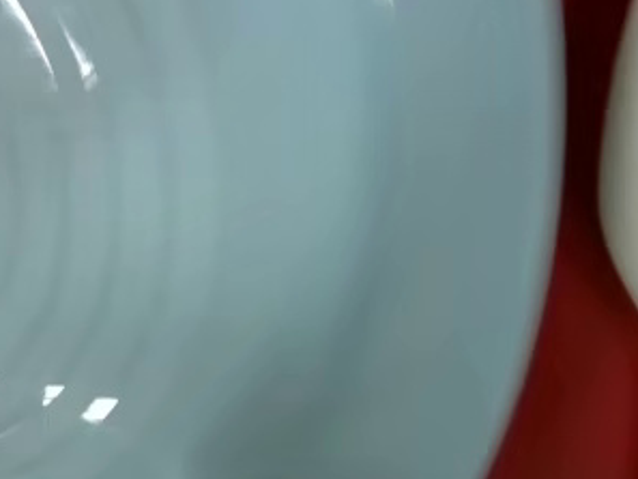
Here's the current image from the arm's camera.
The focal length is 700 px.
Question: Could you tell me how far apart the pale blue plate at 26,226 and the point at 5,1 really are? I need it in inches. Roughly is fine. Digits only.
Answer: 1

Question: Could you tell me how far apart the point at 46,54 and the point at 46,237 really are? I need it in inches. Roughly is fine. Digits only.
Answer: 1

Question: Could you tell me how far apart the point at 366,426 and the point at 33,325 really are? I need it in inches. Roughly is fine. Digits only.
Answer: 2

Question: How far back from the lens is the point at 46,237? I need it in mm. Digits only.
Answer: 91

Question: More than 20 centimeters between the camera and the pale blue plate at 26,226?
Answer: no

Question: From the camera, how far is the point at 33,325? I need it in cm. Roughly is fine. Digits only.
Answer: 9

